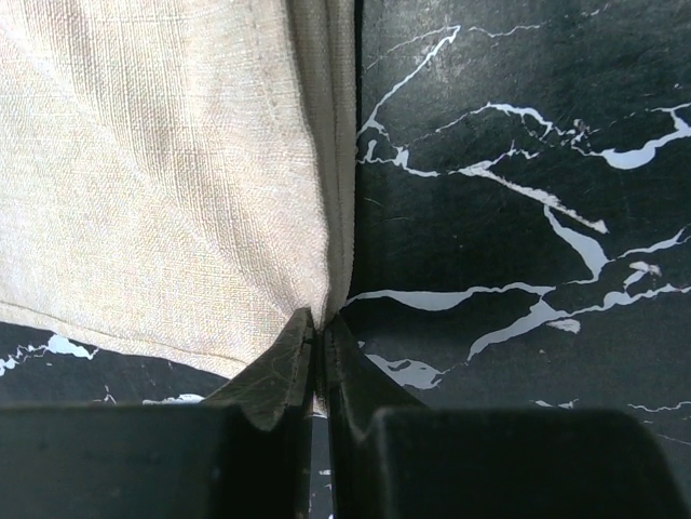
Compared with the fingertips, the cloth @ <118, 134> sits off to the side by 6cm left.
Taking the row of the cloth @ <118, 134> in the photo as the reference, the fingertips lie below it.
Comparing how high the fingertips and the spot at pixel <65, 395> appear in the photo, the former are higher.
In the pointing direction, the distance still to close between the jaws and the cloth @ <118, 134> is 4cm.
